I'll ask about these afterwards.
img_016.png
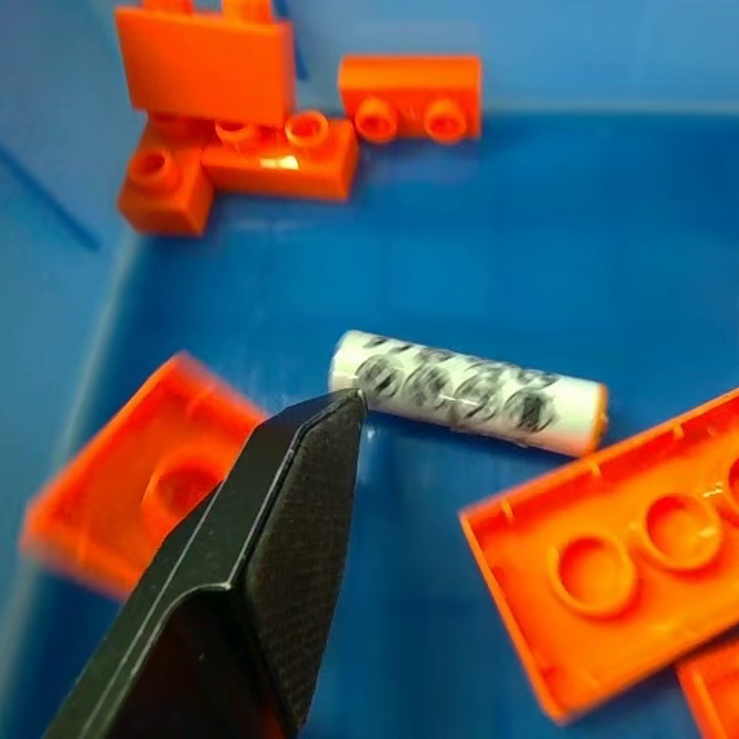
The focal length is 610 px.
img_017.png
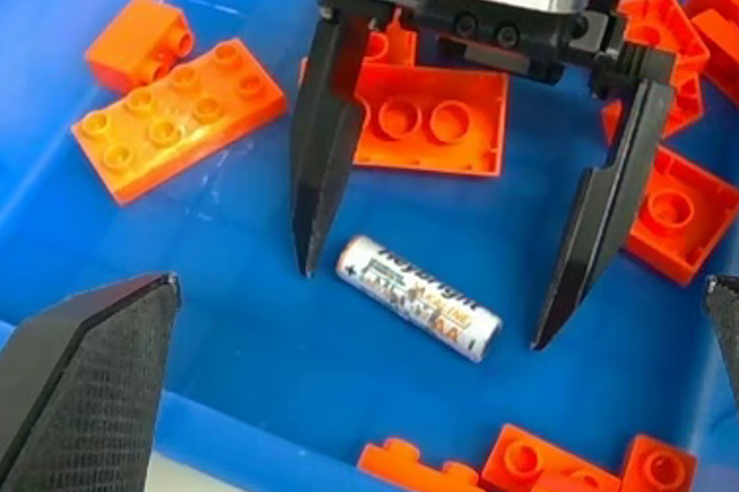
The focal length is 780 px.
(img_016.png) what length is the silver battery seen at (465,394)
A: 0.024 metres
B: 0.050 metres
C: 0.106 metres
B: 0.050 metres
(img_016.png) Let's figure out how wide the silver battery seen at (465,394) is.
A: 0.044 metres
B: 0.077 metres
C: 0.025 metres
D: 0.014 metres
D: 0.014 metres
